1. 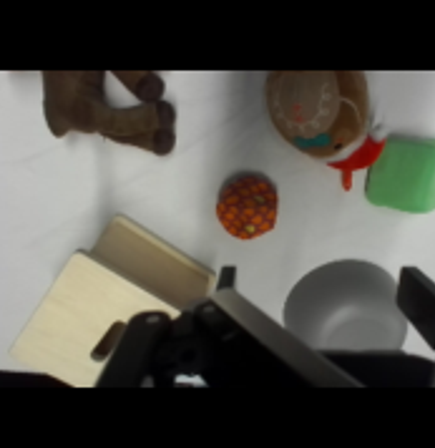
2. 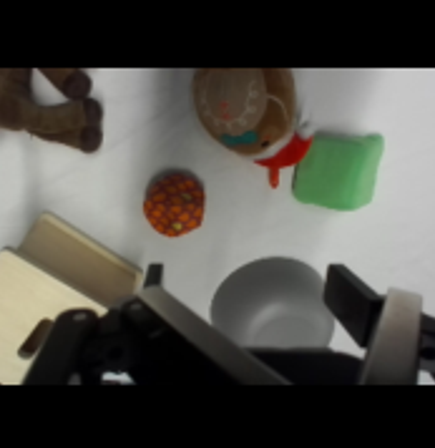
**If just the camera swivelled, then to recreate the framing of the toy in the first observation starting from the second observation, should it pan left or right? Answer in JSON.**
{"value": "left"}

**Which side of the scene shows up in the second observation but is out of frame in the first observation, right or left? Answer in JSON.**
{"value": "right"}

